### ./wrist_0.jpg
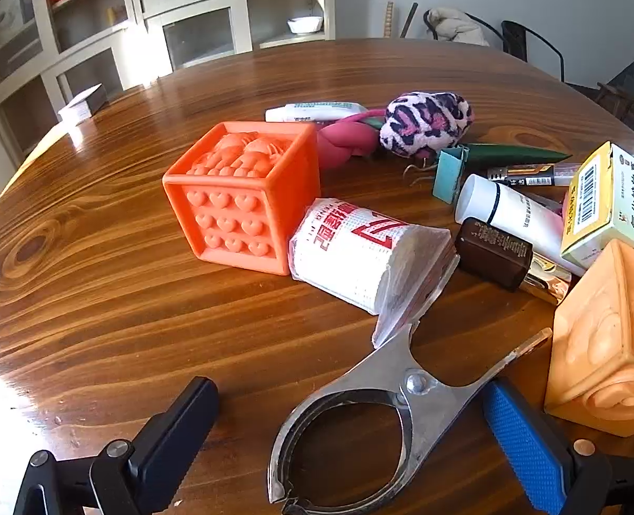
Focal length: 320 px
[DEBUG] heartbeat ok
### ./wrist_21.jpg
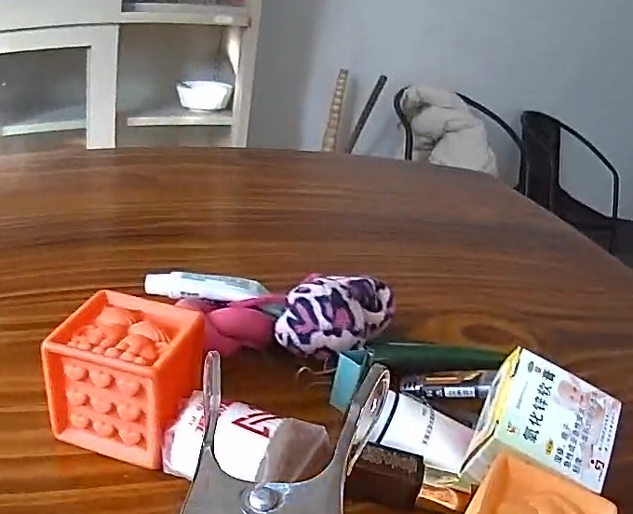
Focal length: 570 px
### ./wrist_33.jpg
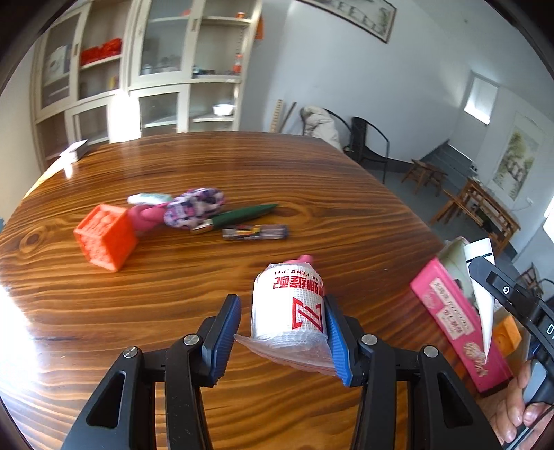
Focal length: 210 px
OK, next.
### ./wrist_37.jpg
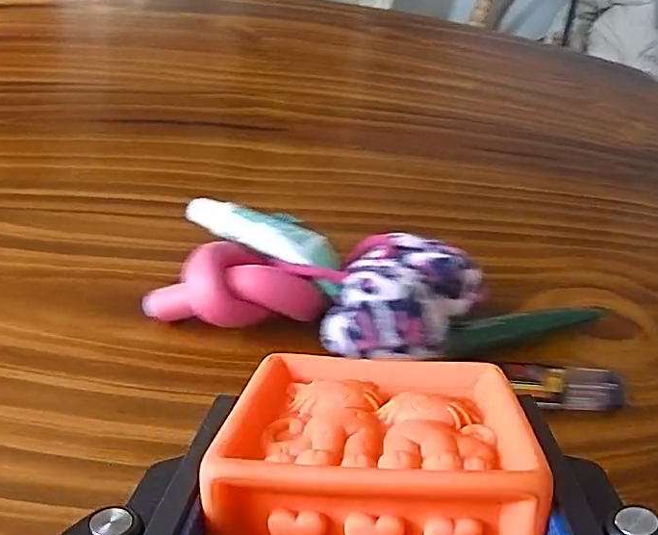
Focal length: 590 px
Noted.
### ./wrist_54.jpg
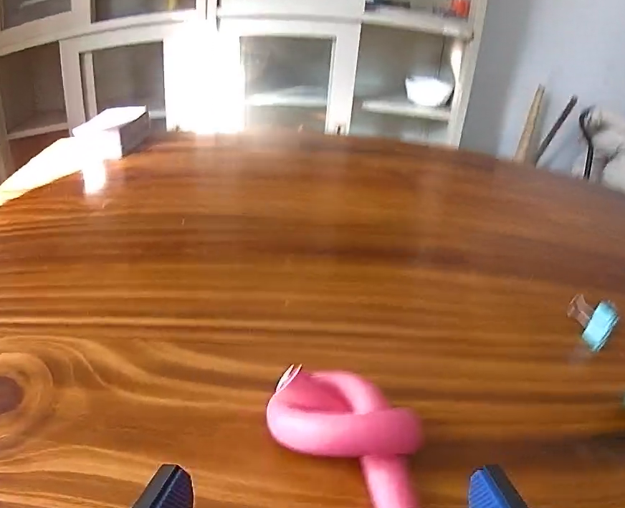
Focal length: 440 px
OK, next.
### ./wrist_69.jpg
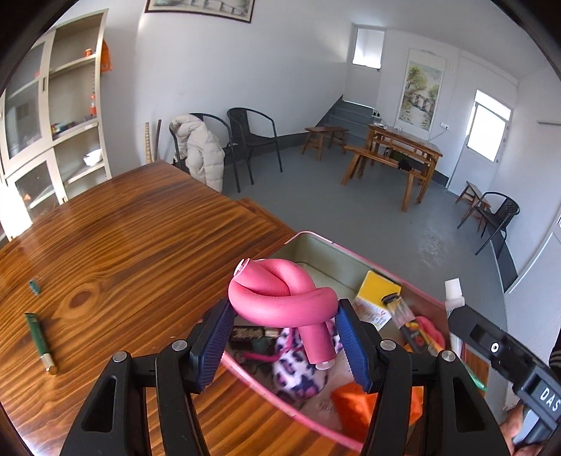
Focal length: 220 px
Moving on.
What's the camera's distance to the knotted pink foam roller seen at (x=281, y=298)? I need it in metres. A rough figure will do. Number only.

0.10

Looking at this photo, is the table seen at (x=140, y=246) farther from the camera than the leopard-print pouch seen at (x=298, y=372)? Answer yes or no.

yes

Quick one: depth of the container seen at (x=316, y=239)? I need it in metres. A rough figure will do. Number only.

0.29

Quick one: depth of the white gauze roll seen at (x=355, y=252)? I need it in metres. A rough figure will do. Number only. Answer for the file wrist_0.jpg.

0.12

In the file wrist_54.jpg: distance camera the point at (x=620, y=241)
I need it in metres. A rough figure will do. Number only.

0.40

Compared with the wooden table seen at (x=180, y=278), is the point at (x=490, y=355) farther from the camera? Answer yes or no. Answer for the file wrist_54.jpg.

no

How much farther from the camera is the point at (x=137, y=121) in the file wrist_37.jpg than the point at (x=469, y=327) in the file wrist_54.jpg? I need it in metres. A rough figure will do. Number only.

0.12

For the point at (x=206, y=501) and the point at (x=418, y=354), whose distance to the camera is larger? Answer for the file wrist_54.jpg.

point at (x=418, y=354)

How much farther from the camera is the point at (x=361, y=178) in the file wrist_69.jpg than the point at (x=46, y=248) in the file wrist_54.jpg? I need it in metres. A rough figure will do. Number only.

2.51

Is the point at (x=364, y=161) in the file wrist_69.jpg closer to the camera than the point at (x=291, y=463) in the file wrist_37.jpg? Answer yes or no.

no

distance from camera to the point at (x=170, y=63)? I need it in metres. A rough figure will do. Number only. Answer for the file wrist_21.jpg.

1.78

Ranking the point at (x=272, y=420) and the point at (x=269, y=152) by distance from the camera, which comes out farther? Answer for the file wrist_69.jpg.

point at (x=269, y=152)

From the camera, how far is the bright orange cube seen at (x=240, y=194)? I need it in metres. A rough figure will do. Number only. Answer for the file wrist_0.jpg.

0.13

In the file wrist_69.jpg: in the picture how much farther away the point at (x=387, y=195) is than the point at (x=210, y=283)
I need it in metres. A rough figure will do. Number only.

2.24

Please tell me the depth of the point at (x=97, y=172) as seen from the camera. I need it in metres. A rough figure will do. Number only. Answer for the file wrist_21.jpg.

0.61

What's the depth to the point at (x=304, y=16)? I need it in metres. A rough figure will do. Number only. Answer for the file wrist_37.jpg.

0.58

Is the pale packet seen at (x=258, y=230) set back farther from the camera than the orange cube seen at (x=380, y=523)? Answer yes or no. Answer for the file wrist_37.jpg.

yes

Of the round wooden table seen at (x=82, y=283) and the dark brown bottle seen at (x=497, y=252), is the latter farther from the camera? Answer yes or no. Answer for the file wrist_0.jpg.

no

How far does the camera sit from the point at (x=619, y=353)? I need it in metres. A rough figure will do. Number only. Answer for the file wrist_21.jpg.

0.43

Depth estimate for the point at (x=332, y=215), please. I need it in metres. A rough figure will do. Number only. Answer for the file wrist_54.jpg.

0.36

